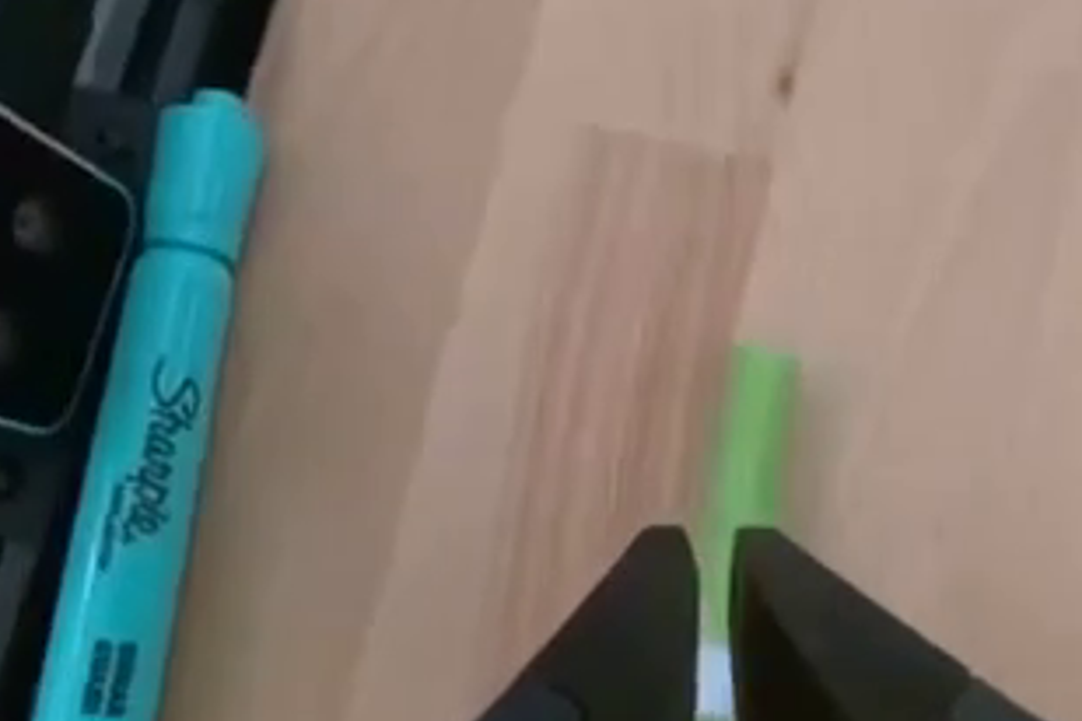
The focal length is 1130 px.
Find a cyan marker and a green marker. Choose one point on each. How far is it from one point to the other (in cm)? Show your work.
Cyan marker: at (138, 470), depth ~ 17.8 cm
Green marker: at (754, 439), depth ~ 18.5 cm
Gap in the image plane ~ 9.9 cm
Depth gap = 18.5 - 17.8 = 0.7 cm
Distance = sqrt(gap in the image plane**2 + depth gap**2) = sqrt(9.9**2 + 0.7**2) = 9.9 cm
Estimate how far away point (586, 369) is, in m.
0.192
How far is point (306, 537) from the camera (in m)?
0.189
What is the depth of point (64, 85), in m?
0.179
